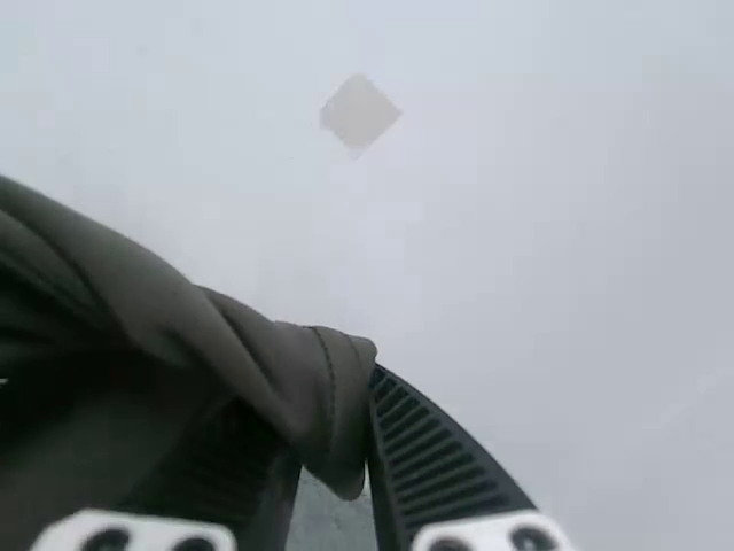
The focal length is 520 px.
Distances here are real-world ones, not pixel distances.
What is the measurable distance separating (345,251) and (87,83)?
0.887 feet

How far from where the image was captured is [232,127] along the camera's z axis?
0.452 m

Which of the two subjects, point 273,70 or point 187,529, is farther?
point 273,70

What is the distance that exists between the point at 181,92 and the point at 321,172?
139mm

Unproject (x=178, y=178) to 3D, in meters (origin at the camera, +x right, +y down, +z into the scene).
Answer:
(-0.178, -0.087, 0.462)

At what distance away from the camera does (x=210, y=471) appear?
0.088 metres

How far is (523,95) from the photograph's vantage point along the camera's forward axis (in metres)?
0.434

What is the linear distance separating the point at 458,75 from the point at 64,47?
34.3 cm

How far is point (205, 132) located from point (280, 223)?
10.1 centimetres

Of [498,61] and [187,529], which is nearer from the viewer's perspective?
[187,529]

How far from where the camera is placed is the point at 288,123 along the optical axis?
0.448 metres

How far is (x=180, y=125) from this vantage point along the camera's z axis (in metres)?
0.455

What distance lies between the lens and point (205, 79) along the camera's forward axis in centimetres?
44.8

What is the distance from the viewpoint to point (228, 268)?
0.472m

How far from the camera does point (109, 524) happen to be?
70 mm

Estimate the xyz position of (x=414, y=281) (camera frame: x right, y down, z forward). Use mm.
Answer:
(32, 5, 464)

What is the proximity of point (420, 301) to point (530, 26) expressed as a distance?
0.808 ft

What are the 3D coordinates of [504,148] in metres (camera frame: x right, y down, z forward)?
(0.107, -0.109, 0.441)

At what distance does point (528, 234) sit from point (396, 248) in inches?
4.56

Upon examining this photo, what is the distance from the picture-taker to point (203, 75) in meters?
0.447
